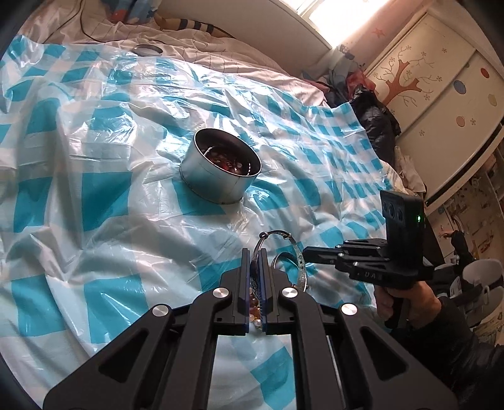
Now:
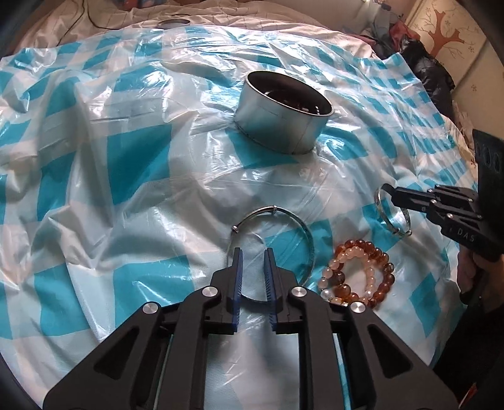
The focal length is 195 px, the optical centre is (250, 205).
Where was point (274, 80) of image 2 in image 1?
[217, 136]
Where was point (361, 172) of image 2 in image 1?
[280, 220]
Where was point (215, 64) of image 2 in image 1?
[172, 112]
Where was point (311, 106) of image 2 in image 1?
[245, 161]
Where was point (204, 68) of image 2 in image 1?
[163, 115]
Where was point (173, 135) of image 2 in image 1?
[132, 181]
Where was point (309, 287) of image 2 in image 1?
hidden
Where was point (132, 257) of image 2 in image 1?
[98, 274]
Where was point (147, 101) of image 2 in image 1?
[115, 147]
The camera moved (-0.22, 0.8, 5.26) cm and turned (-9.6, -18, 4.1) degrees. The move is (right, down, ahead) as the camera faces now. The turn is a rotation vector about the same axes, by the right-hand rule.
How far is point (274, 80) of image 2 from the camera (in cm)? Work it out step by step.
In image 1: (217, 136)
Lens distortion: too large to triangulate
Depth by eye ≈ 19.7 cm
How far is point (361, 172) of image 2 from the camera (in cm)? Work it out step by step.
In image 1: (280, 220)
Lens distortion: too large to triangulate
Depth by eye ≈ 19.6 cm
